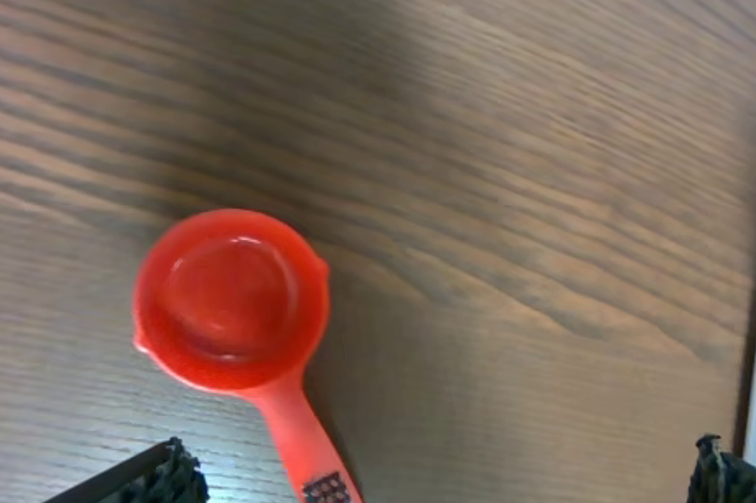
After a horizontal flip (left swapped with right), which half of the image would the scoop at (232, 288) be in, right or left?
right

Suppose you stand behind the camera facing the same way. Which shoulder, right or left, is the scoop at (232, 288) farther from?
right

